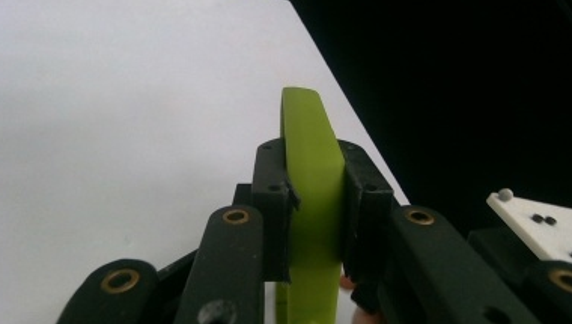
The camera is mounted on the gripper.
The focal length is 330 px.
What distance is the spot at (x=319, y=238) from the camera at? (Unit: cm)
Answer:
Approx. 9.1 centimetres.
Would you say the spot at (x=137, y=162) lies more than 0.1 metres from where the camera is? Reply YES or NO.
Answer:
YES.
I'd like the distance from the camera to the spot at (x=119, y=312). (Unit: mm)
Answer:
Approx. 50 millimetres.
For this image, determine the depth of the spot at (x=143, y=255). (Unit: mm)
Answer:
Approx. 196 millimetres.
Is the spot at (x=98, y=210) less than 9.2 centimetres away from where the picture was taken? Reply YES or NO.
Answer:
NO.
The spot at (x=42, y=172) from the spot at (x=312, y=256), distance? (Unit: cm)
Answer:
Approx. 16.8 centimetres.
